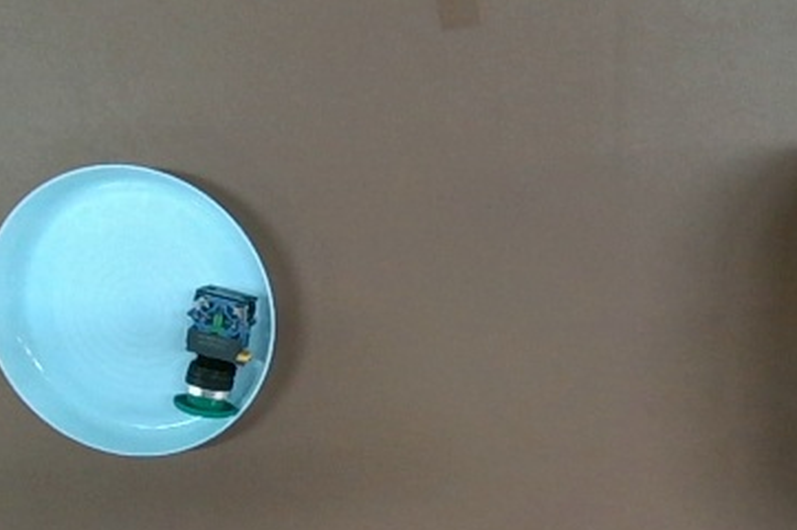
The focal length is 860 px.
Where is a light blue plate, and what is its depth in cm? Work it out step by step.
Pixel: (97, 262)
Edges: (128, 166), (128, 454)
Apparent size = 454 - 166 = 288 px
Physical size ≈ 18.5 cm
Distance from the camera = focal length · physical size / apparent size = 860 · 18.5 / 288 = 55.2 cm
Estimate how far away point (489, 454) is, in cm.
56.4
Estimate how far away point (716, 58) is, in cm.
49.9
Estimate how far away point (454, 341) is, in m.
0.547
